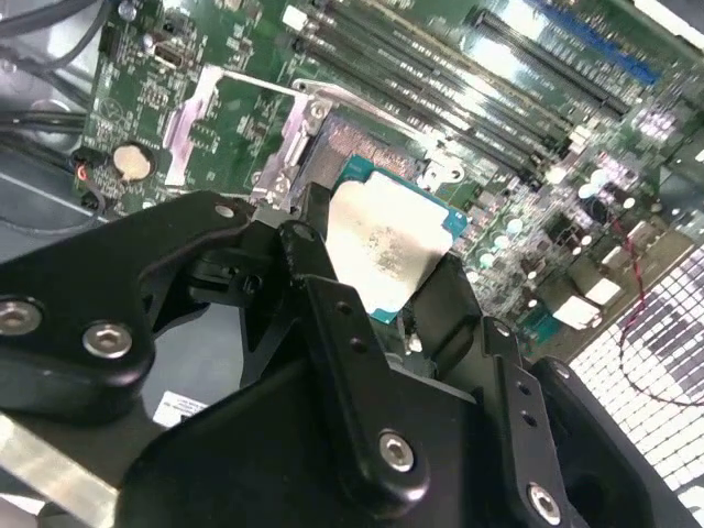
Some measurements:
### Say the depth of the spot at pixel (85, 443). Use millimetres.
around 56 millimetres

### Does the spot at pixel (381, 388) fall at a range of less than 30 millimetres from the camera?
no

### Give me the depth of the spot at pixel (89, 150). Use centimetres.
around 24.0 centimetres

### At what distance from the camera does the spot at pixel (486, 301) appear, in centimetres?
around 28.9 centimetres

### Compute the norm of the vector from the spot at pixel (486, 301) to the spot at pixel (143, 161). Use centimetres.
around 22.6 centimetres

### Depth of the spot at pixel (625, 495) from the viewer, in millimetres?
around 85 millimetres

